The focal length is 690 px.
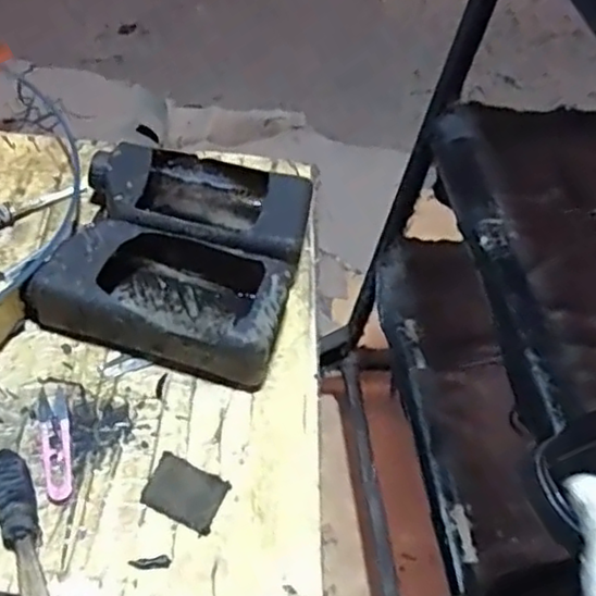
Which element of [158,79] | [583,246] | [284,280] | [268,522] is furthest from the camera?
[158,79]

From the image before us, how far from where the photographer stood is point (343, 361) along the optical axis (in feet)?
3.613

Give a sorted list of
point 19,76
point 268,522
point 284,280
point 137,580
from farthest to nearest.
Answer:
point 19,76 > point 284,280 > point 268,522 > point 137,580

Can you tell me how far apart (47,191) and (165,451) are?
1.097 feet

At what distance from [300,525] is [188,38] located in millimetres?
1714

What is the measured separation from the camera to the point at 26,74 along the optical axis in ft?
5.387

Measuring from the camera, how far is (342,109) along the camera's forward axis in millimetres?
2165

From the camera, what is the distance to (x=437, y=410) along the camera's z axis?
80.4 cm

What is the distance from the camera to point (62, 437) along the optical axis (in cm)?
53.3

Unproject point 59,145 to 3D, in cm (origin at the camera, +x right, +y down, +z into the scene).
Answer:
(-28.0, -17.9, 76.7)

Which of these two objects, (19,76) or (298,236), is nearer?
(298,236)

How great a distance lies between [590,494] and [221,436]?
266mm

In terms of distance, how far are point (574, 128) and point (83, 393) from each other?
568mm

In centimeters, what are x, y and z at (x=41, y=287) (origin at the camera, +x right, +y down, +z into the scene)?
(-21.9, -0.9, 56.4)

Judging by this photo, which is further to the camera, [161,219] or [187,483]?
[161,219]

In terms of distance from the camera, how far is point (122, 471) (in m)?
0.524

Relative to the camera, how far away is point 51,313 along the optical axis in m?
0.581

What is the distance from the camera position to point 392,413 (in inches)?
45.94

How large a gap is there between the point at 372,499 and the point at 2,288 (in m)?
0.618

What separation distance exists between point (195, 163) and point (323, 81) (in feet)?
4.947

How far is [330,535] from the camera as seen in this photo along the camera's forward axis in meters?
1.030

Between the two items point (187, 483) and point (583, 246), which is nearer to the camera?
point (187, 483)

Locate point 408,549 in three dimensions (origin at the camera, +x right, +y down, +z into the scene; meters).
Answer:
(0.150, 0.362, 1.068)
